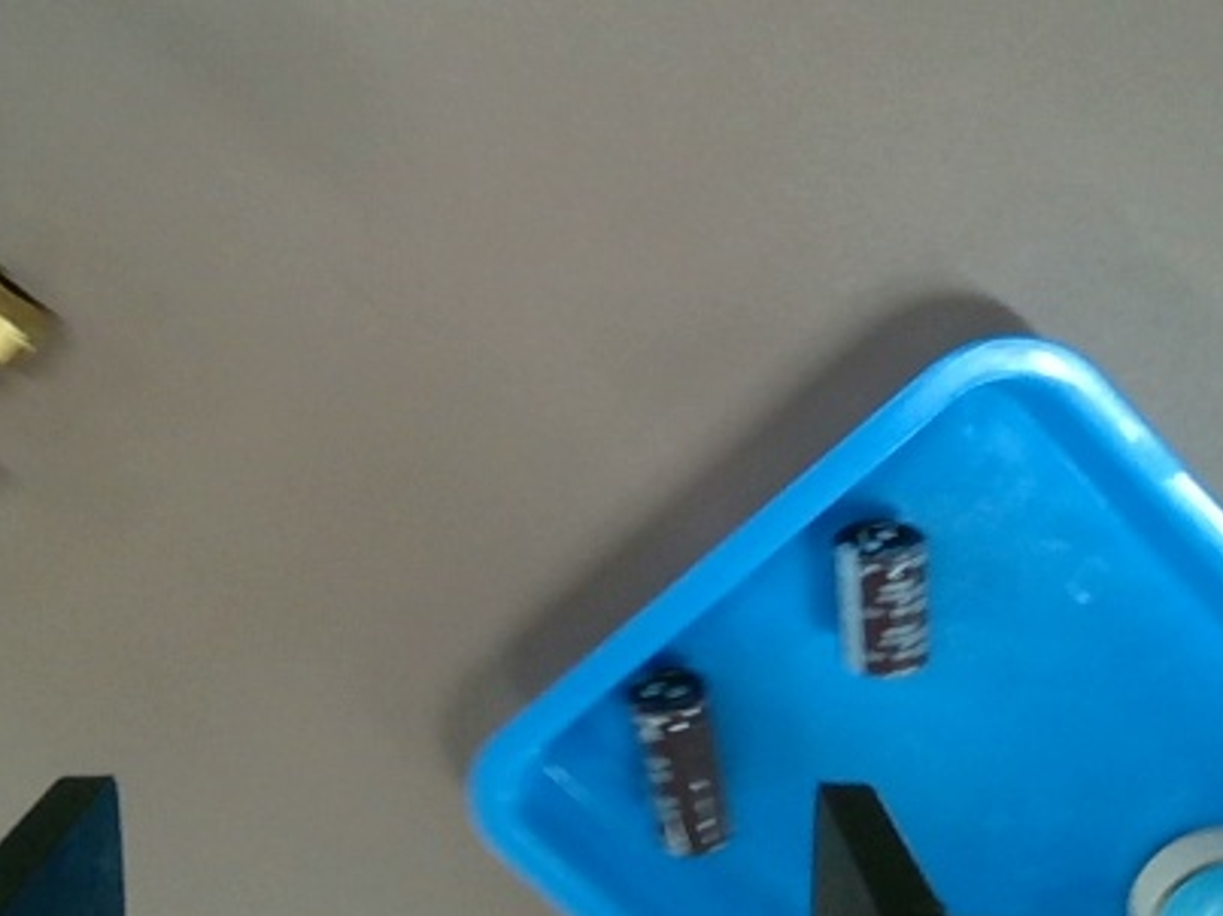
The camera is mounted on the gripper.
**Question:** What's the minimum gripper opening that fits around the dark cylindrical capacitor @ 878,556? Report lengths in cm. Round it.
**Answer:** 3

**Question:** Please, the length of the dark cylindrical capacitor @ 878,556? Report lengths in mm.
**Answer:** 52

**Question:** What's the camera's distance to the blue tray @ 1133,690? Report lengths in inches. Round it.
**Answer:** 16

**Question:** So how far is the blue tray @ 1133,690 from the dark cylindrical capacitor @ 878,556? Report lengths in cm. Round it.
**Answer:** 12

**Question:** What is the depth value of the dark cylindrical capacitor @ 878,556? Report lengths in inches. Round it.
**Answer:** 15

